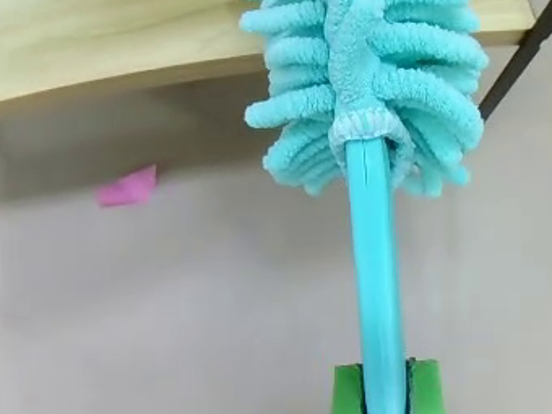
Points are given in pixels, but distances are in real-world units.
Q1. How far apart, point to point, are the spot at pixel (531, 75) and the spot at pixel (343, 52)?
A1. I get 326 mm.

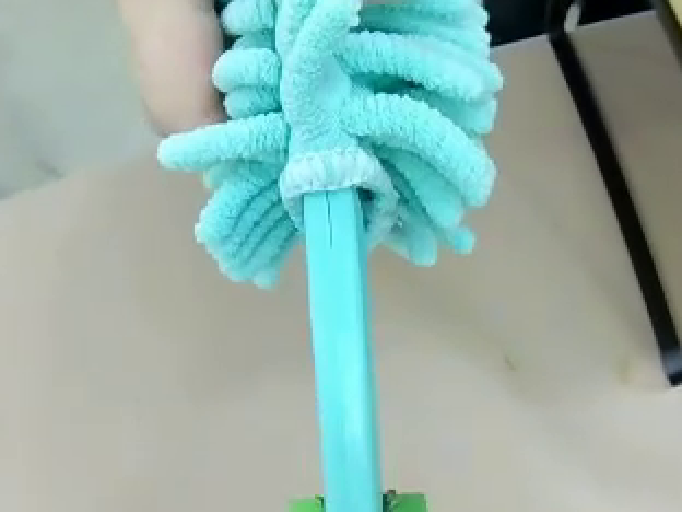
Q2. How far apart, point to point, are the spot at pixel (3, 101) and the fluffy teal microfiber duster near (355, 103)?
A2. I get 1705 mm.

